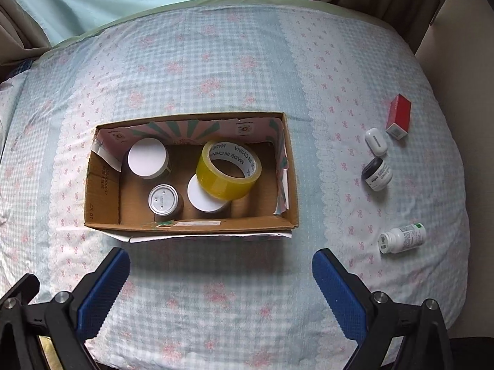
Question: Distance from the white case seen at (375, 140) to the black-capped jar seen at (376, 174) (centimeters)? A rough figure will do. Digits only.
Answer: 9

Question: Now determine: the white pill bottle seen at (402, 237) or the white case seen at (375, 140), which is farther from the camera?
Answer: white case

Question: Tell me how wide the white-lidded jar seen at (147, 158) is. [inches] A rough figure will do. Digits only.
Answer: 3

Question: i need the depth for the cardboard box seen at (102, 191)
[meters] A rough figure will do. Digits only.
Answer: 0.34

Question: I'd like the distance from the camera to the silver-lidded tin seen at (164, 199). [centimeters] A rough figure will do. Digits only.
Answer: 35

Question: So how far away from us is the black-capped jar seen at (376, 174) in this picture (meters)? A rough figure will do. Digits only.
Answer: 0.32

